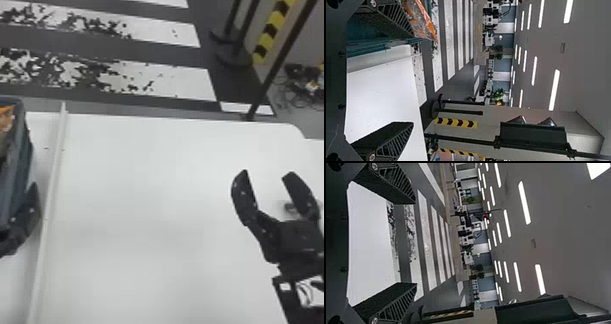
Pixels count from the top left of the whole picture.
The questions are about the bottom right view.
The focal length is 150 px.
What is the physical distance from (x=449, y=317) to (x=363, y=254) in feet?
6.434

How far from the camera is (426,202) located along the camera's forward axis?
378.9 cm

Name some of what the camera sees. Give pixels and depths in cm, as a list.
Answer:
- dull grey ceiling (561, 230): 269.6 cm

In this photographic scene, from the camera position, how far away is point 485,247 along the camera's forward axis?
15447 mm

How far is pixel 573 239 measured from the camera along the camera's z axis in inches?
95.45

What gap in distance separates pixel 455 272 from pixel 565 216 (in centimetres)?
496.5

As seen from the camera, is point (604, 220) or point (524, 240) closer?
point (604, 220)

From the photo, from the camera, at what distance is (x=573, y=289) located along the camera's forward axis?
2591 mm

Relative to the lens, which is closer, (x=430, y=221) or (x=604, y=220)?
(x=604, y=220)

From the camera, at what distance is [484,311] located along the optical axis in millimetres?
2706

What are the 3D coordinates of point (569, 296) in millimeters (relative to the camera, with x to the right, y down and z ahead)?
(1873, 1014, 2741)

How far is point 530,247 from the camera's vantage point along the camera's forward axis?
14.340 feet

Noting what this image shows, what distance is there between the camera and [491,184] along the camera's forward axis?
852.7 centimetres

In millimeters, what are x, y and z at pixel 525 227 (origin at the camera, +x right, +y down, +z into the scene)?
(1684, -470, 4506)

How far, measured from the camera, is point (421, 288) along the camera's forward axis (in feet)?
8.661

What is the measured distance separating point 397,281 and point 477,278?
44.167ft

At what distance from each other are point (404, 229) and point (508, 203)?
469.3 centimetres

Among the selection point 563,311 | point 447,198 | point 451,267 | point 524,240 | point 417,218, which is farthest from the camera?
point 447,198
